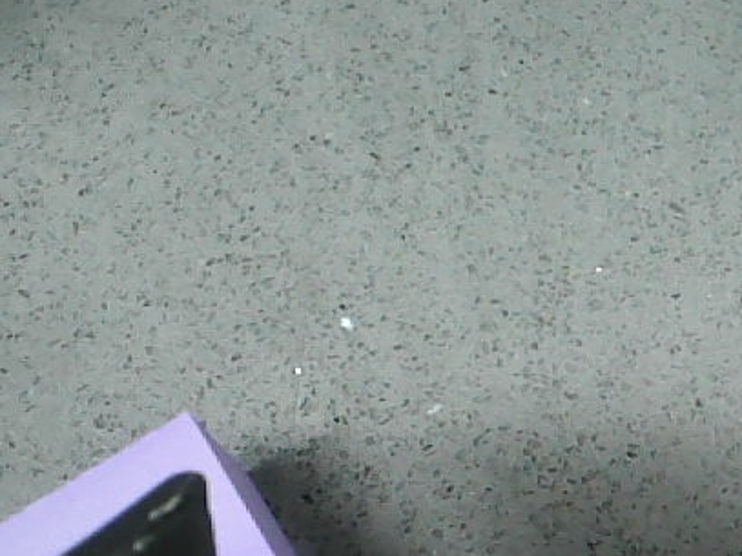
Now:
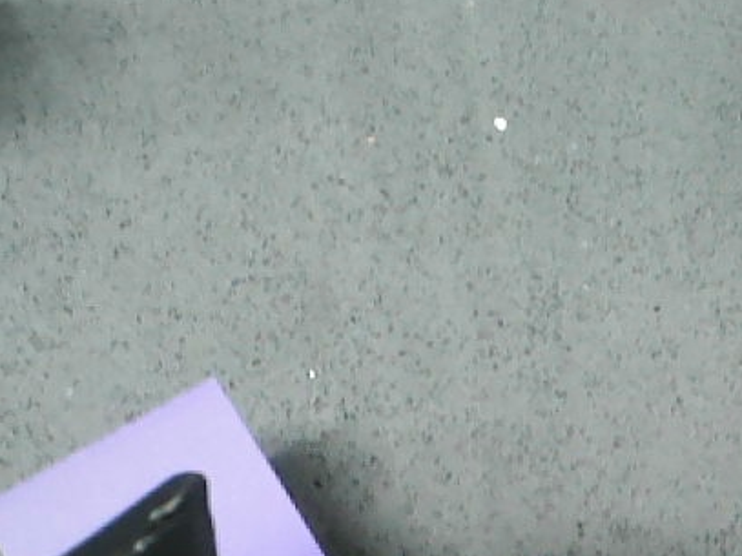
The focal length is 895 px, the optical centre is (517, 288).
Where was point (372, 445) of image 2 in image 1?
[366, 454]
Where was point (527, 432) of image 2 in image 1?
[535, 440]
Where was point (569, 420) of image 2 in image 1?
[580, 425]
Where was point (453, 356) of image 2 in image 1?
[453, 351]
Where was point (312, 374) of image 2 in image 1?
[298, 371]
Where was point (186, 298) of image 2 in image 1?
[156, 281]
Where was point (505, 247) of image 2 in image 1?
[510, 223]
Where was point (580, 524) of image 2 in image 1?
[592, 544]
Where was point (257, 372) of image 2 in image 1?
[238, 369]
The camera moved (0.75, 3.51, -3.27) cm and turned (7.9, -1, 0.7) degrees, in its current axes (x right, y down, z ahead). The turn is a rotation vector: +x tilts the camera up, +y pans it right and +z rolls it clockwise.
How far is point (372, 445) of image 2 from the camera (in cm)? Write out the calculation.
Match in image 1: (366, 454)
Lens distortion: small
With the camera's turn undone = (366, 454) rotated by (-7.9, 1, -0.7) degrees = (380, 587)
Shift in y = 587 - 445 = 142 px
Pixels from centre = 587 - 288 = 299 px
Depth = (focal length * move down - pixels from centre * move ahead) / shift = (895 * 3.51 - 299 * (-3.27)) / 142 = (3141.45 - (-977.73)) / 142 = 4119.18 / 142 = 29.0 cm
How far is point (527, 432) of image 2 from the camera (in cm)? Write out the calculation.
Match in image 1: (535, 440)
Lens distortion: small
With the camera's turn undone = (535, 440) rotated by (-7.9, 1, -0.7) degrees = (554, 571)
Shift in y = 571 - 432 = 139 px
Pixels from centre = 571 - 288 = 283 px
Depth = (focal length * move down - pixels from centre * move ahead) / shift = (895 * 3.51 - 283 * (-3.27)) / 139 = (3141.45 - (-925.41)) / 139 = 4066.86 / 139 = 29.3 cm
